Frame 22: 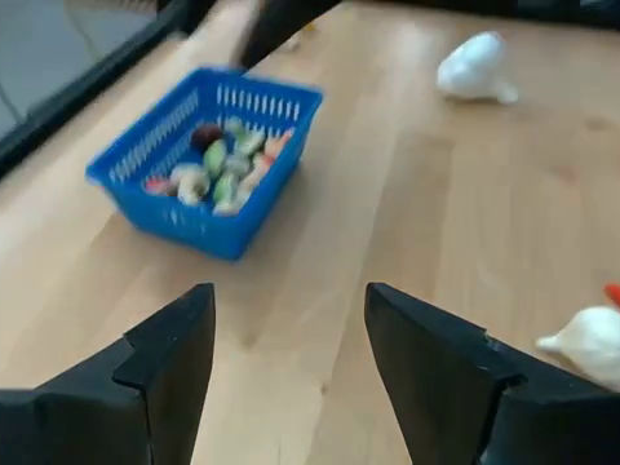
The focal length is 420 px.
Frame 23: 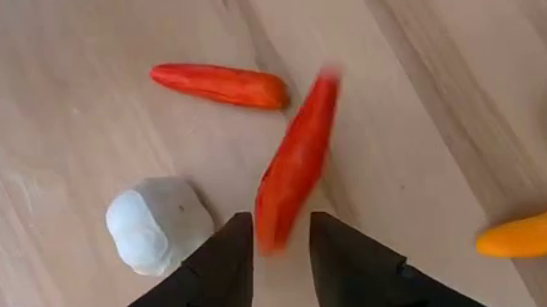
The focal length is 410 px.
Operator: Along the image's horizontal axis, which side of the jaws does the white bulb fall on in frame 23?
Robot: left
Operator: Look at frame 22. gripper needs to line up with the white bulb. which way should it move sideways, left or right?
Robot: right
